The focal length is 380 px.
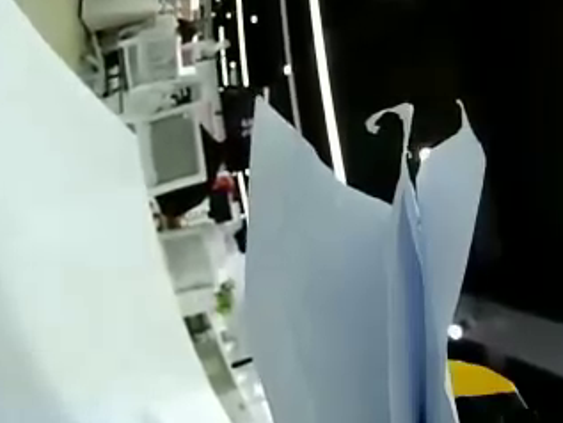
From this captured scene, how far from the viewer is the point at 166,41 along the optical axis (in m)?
3.035

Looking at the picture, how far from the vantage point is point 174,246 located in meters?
2.415

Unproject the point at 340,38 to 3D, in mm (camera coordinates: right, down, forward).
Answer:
(572, -1946, 3888)

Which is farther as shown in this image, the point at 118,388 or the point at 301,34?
the point at 301,34

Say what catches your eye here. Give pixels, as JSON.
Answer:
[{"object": "white table", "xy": [0, 288]}]

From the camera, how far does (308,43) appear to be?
483.8cm

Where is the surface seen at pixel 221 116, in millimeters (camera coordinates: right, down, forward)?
(-530, -759, 3030)

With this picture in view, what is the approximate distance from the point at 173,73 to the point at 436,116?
2351mm

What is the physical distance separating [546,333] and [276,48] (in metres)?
5.509

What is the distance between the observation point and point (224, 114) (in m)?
2.982

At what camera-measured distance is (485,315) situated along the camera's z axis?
9.032 feet

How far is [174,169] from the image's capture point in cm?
208.1

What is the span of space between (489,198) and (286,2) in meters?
4.471

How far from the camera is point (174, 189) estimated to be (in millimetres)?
2147

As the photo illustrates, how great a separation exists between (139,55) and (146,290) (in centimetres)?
300.8

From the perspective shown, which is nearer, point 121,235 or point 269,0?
point 121,235

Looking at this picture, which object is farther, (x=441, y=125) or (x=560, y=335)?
(x=441, y=125)

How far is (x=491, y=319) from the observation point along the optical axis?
269.3 cm
